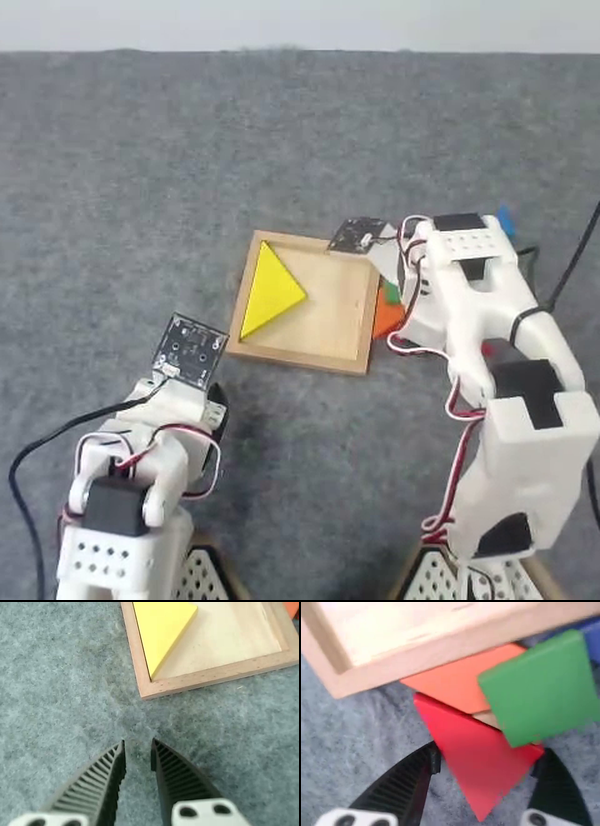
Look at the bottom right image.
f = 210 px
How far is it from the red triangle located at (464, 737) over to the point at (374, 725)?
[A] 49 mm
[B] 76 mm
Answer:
[A]
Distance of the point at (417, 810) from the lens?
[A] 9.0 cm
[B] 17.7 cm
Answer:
[A]
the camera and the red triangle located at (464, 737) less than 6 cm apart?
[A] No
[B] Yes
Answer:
[A]
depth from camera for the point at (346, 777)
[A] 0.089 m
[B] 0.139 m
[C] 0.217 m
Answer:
[B]
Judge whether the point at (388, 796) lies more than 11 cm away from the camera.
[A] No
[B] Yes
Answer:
[A]
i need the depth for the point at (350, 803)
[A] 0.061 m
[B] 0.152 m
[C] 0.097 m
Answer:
[B]
